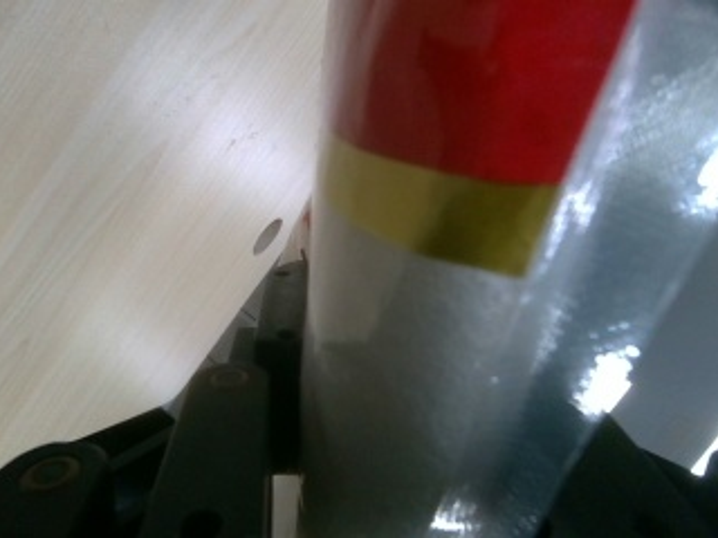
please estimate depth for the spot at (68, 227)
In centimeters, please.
Its depth is about 23.0 cm.
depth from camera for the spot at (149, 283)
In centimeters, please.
Roughly 31.2 cm from the viewpoint.
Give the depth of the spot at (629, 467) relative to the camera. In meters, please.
Close to 0.065 m.
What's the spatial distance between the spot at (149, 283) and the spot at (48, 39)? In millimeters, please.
Somewhere around 171 mm.
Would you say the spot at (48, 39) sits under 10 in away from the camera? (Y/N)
Y.
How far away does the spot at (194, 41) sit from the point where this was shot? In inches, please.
The depth is 9.0 in.
